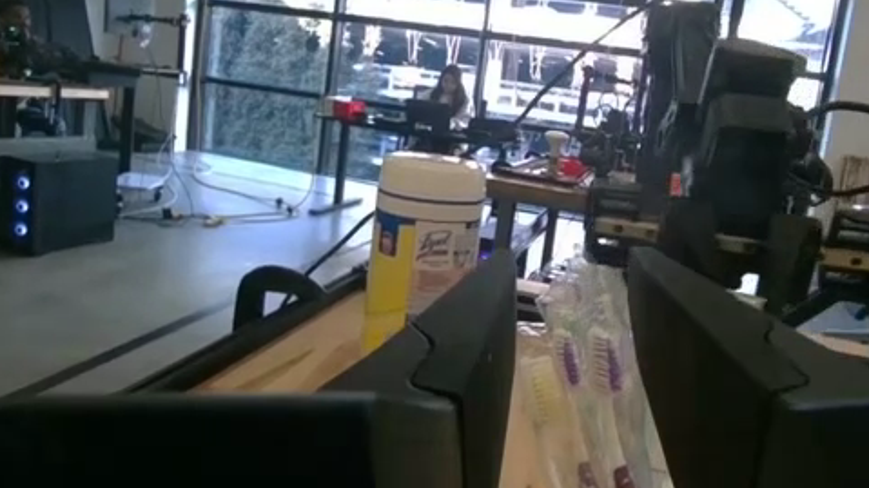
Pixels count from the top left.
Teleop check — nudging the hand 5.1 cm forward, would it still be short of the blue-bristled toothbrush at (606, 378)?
Yes.
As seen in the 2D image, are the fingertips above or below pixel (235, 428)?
Above.
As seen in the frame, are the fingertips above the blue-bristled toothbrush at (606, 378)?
Yes.
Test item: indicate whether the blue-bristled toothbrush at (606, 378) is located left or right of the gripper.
Right.
